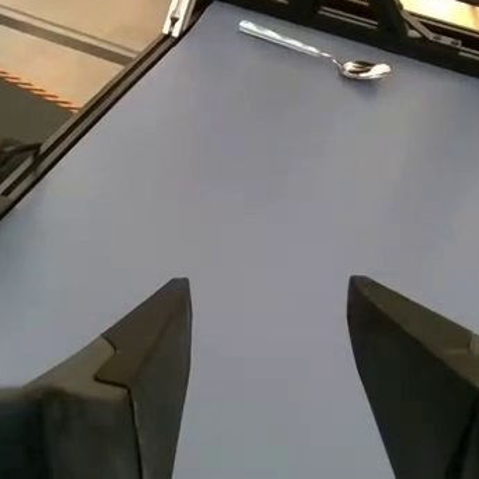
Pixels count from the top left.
In order to align with the silver spoon, should the arm translate left or right?
(A) right (B) left
A
How far from the camera would you say the silver spoon is?
(A) 0.733 m (B) 0.489 m (C) 1.098 m (D) 0.327 m
B
From what the wrist cam shows, up or down to be dead-on the silver spoon?
(A) up (B) down
A
